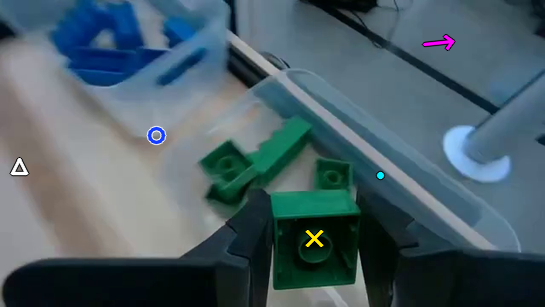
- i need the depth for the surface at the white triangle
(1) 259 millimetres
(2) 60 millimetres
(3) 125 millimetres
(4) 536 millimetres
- (1)
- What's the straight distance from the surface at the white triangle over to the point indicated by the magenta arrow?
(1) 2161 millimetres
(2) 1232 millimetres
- (1)
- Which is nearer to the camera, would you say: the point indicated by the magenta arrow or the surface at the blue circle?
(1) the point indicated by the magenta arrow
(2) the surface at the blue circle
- (2)
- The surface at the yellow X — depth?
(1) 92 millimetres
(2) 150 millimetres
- (1)
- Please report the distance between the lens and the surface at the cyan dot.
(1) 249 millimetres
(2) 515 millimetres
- (1)
